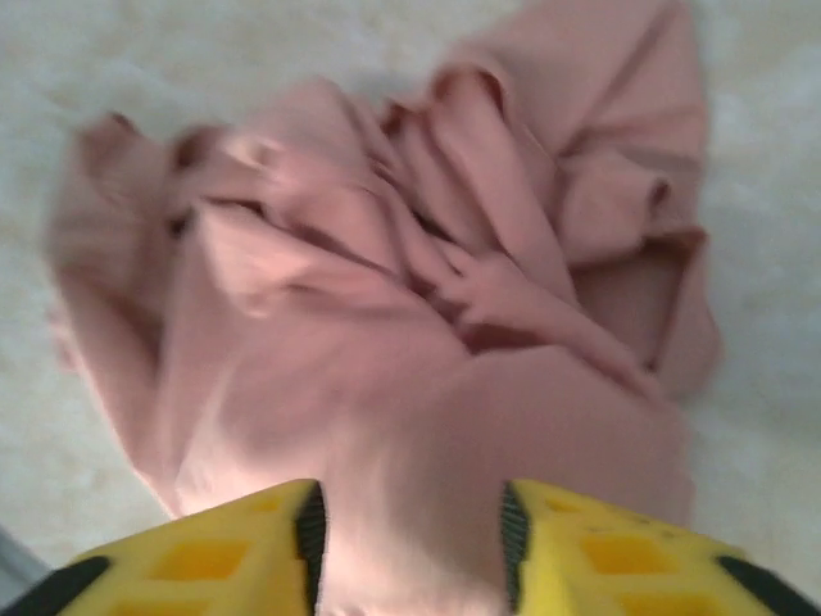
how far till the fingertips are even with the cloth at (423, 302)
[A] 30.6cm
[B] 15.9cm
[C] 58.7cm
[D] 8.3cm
[D]
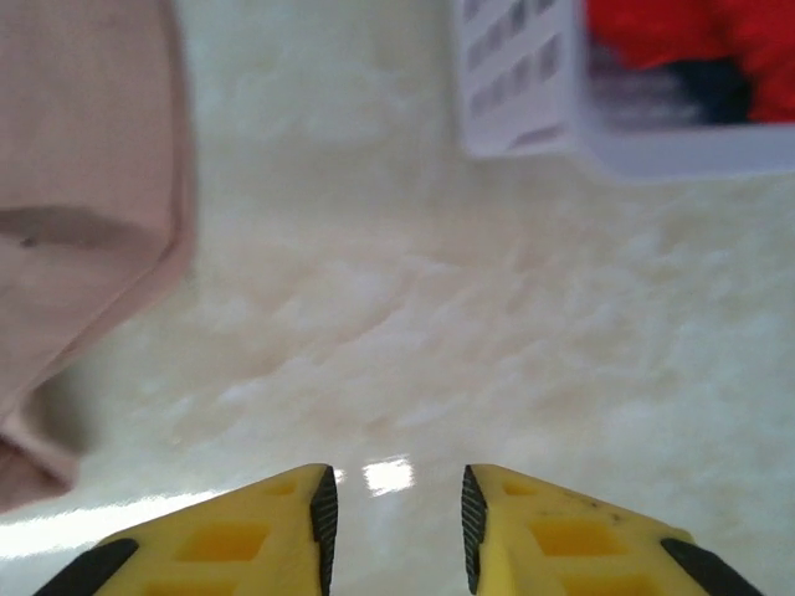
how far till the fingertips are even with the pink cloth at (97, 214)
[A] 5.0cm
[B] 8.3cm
[B]
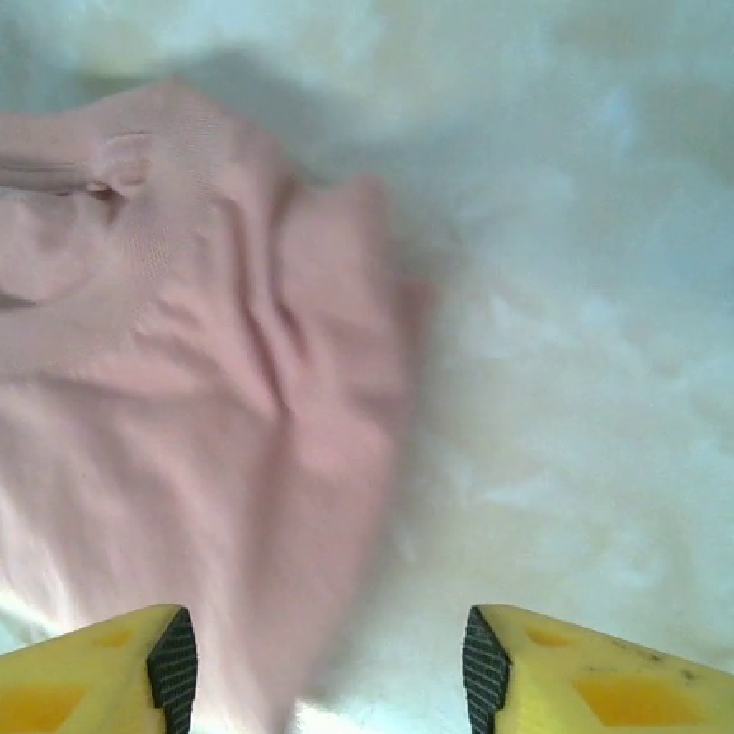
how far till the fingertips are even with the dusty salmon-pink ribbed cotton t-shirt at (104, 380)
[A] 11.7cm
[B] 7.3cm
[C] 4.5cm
[A]
